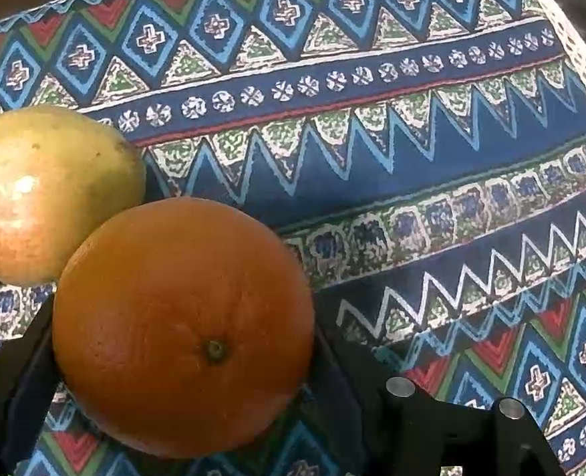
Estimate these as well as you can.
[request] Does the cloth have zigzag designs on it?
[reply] Yes, rows of zigzags run across the cloth.
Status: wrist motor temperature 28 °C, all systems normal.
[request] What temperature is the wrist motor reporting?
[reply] The wrist motor is reporting 28 °C.
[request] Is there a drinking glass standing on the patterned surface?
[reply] No, there is no drinking glass in view.
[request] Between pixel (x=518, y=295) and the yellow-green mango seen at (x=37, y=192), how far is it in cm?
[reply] 19.6cm
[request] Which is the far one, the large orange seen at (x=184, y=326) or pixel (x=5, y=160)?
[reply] pixel (x=5, y=160)
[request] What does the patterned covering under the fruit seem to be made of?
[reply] Printed or woven fabric
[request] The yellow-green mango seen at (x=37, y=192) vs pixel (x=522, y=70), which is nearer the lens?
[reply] the yellow-green mango seen at (x=37, y=192)
